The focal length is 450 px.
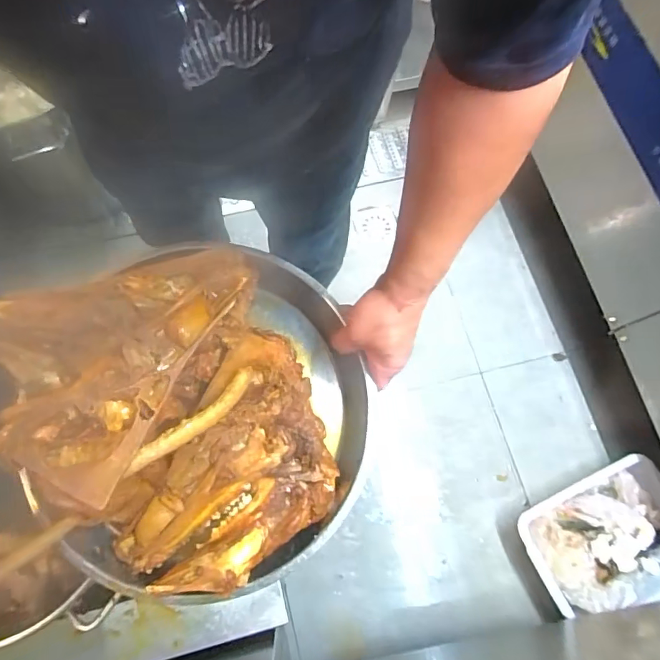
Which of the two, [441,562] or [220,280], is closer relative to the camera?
[220,280]

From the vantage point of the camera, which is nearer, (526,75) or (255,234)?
(526,75)

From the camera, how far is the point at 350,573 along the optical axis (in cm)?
97.4

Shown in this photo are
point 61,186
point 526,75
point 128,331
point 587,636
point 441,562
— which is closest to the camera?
point 526,75

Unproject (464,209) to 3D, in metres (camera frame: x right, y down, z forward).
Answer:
(0.101, -0.093, 0.358)

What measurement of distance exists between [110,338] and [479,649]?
37.14 inches

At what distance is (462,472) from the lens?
1.083m

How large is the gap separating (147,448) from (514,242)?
3.861 feet

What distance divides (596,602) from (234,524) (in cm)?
83.0

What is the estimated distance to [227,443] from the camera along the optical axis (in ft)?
1.402

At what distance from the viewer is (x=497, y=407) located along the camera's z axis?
112.8 cm

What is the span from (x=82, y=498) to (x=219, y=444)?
0.126 m

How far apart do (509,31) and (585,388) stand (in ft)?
3.581

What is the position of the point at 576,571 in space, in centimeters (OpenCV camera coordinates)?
(46.5, 46.4, 90.6)

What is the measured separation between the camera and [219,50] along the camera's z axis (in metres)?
0.239

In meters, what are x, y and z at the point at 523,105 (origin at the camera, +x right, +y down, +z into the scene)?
(0.126, -0.148, 0.311)

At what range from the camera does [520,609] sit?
95.7 cm

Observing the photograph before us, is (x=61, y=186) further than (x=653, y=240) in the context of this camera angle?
Yes

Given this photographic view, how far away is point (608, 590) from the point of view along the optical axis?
93.0 centimetres

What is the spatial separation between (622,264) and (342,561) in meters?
0.852

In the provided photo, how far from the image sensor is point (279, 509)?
41.9 cm

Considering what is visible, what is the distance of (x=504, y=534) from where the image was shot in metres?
1.030

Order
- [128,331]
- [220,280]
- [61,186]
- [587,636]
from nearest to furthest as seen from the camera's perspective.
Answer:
[128,331]
[220,280]
[587,636]
[61,186]
